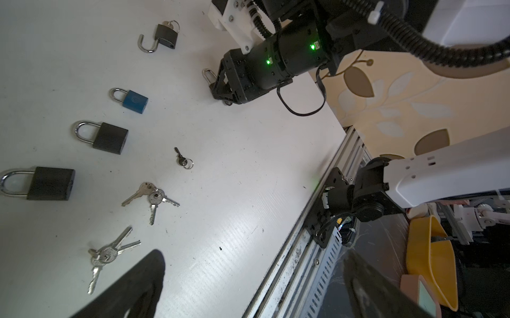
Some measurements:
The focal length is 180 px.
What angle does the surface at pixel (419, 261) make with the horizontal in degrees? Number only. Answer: 76
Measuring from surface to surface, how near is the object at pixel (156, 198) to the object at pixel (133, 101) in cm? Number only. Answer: 10.5
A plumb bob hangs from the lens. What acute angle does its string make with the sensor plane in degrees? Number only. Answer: 53
